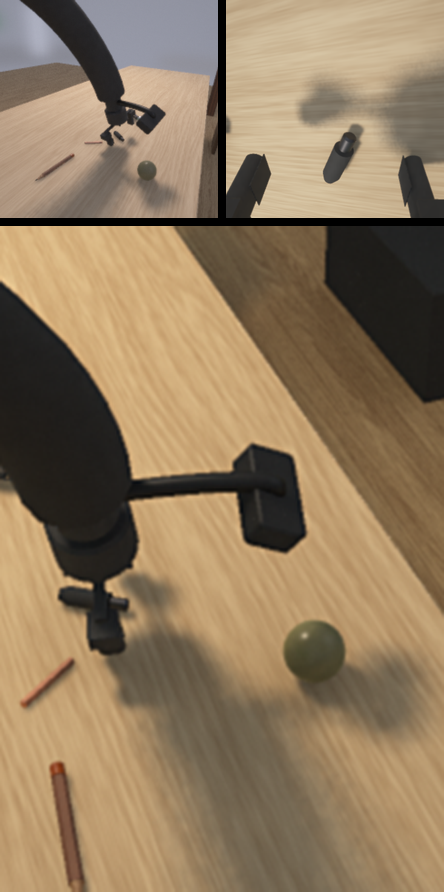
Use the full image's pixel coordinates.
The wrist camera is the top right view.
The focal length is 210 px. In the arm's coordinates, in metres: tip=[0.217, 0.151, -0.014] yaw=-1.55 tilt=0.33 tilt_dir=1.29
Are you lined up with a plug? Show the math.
Plug: at (339, 158)
Going straight down, the gripper lands at: (339, 155)
Gap right in the image ≈ 0.000 m
Gap up in the image ≈ -0.002 m
Image right, in the arm's axes = (cos(yaw), sin(yaw)) = (cos(-1.55), sin(-1.55)) = (0.021, -1.000)
Image up, in the arm's axes = (-sin(yaw), cos(yaw)) = (1.000, 0.021)
Move = gap right × image right + gap up × image up = 0.000 × (0.021, -1.000) + (-0.002) × (1.000, 0.021) = (-0.002, 0.000) m
Goal = tip + move = (0.217, 0.151) + (-0.002, 0.000) = (0.215, 0.151) m
Length of the move = √((-0.002)² + 0.000²) = 0.002 m
Lined up (within 0.02 m)? 0.002 < 0.02, so yes
